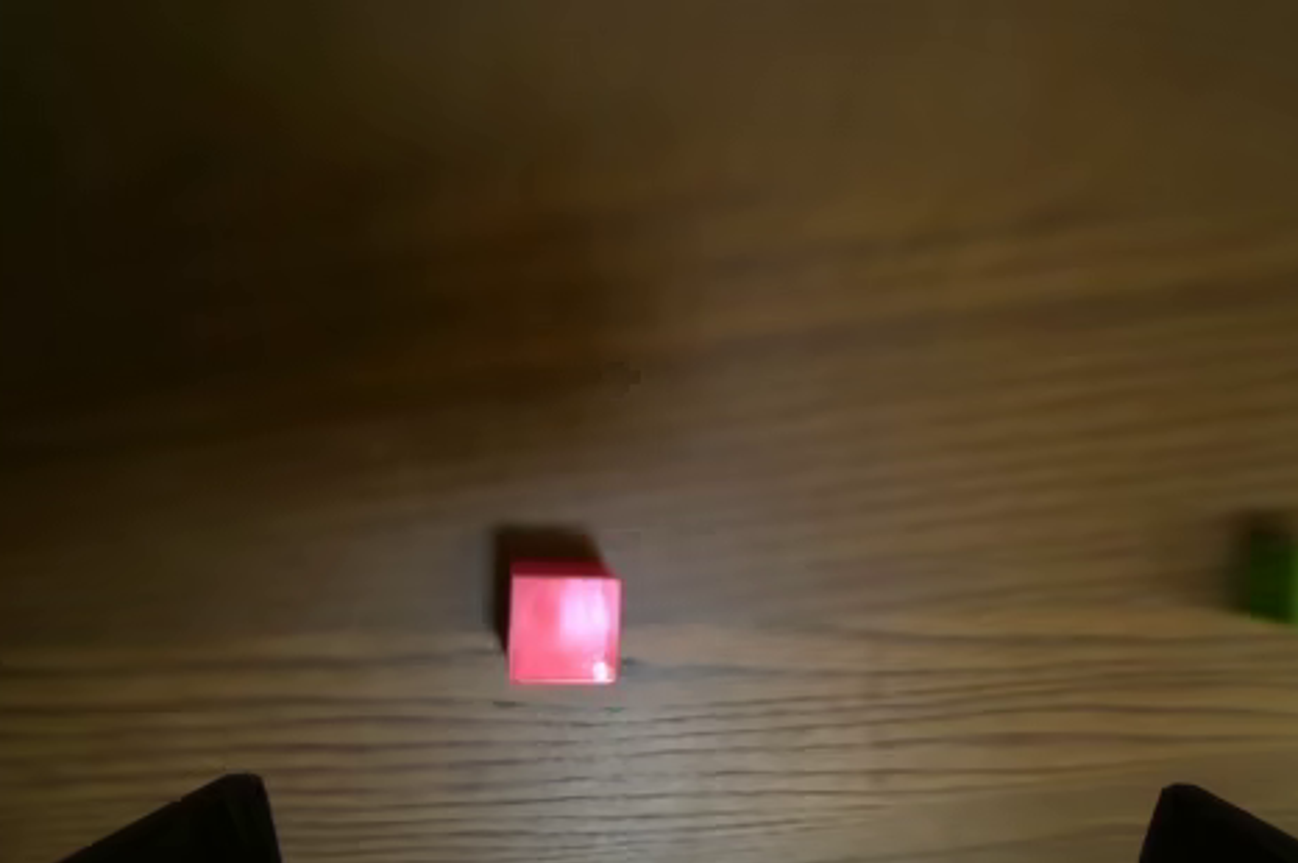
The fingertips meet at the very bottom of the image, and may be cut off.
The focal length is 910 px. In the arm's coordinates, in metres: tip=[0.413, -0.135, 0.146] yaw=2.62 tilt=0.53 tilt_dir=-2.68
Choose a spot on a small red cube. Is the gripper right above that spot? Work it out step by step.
Small red cube: at (564, 624)
Spot straight below the gripper: (570, 629)
Offset right in the picture ≈ -0.002 m
Offset up in the picture ≈ 0.001 m
Picture right, in the arm's axes = (cos(yaw), sin(yaw)) = (cos(2.62), sin(2.62)) = (-0.867, 0.498)
Picture up, in the arm's axes = (-sin(yaw), cos(yaw)) = (-0.498, -0.867)
Move = offset right · picture right + offset up · picture up = -0.002 · (-0.867, 0.498) + 0.001 · (-0.498, -0.867) = (0.001, -0.002) m
Target = tip + move = (0.413, -0.135) + (0.001, -0.002) = (0.414, -0.137) m
Length of the move = √(0.001² + (-0.002)²) = 0.002 m
Lined up (within 0.02 m)? 0.002 < 0.02, so yes
